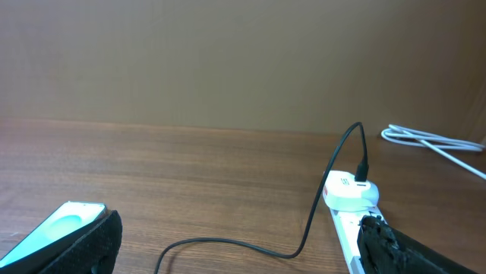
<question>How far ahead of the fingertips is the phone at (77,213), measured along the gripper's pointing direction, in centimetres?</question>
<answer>Approx. 19.6cm</answer>
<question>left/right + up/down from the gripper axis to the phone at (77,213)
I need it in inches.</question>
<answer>Left: 9.2in, then down: 6.8in</answer>
